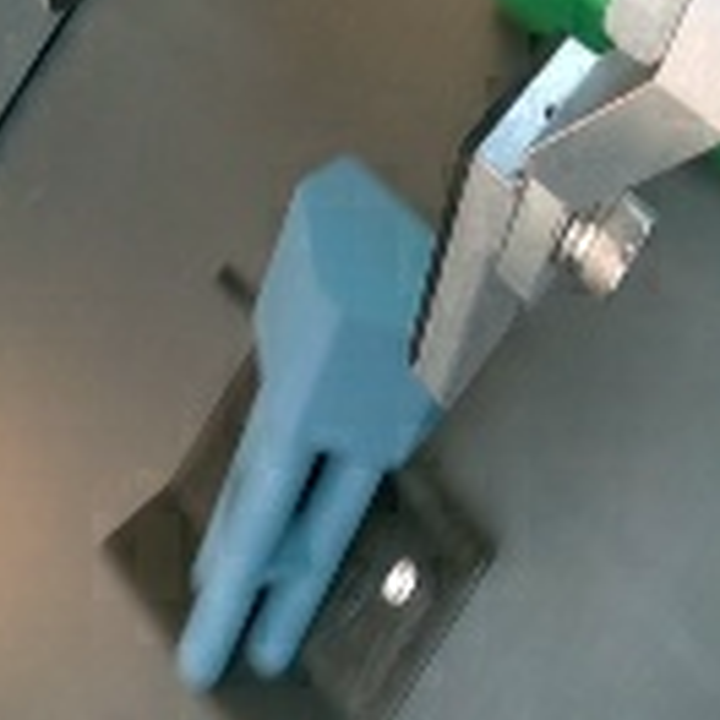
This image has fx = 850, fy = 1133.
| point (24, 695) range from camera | 38.7 cm. |
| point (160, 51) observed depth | 41.0 cm. |
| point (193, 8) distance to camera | 40.9 cm. |
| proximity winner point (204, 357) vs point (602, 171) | Point (602, 171). |
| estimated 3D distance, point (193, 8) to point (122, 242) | 9.5 cm. |
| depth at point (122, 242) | 40.3 cm. |
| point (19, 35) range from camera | 40.9 cm. |
